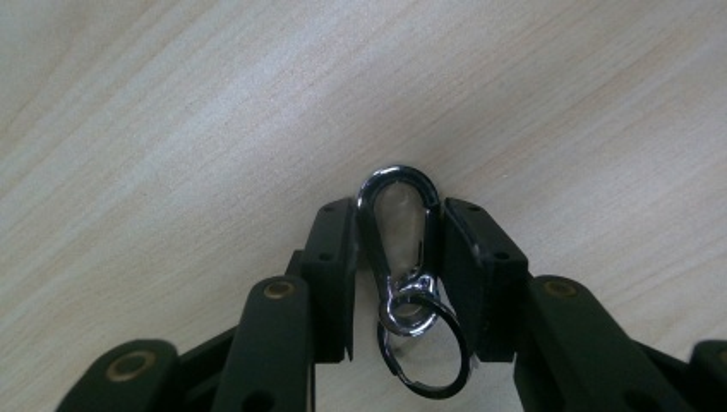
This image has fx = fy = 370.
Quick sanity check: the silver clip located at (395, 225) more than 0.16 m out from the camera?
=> Nope.
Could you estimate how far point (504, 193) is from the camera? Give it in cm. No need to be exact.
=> 11 cm.
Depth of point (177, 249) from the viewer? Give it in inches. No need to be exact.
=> 4 in.
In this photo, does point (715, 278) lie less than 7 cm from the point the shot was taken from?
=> Nope.
